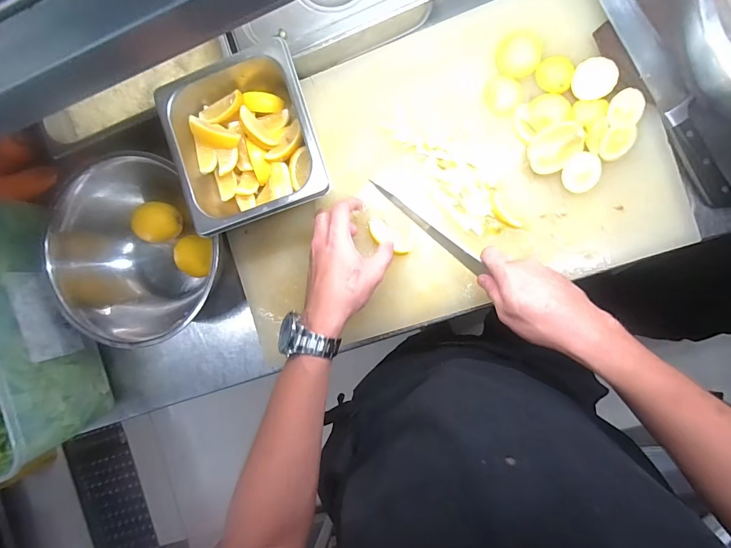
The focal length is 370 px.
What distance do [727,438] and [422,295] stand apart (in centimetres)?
29.3

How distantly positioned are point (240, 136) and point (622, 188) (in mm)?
451

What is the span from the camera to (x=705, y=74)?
0.40 m

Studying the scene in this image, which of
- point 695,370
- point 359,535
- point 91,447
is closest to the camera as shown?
point 359,535

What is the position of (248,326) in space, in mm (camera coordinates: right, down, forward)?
(-166, 74, 530)

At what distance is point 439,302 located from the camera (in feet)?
1.52

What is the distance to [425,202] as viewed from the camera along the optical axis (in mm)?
467

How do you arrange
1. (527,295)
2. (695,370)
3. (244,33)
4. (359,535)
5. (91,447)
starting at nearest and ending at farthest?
(359,535) < (527,295) < (244,33) < (695,370) < (91,447)

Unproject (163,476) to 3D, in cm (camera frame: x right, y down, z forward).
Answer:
(-87.9, 88.3, 162.7)

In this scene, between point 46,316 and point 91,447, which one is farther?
point 91,447

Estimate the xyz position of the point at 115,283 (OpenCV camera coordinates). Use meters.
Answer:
(-0.349, 0.013, 0.522)

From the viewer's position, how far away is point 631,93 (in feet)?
1.34

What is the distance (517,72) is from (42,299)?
67.2 centimetres

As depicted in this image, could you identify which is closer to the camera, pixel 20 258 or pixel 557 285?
pixel 557 285

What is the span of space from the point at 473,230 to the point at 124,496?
1920 millimetres

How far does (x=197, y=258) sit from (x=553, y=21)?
0.52 m

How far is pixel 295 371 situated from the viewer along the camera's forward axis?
14.49 inches

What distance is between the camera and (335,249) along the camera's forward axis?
0.39 metres

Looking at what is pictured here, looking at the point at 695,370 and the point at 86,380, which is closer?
the point at 86,380

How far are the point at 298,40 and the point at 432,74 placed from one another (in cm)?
17.0

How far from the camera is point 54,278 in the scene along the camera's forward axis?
48.0cm

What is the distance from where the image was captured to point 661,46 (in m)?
0.42

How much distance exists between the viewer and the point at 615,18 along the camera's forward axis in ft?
1.36
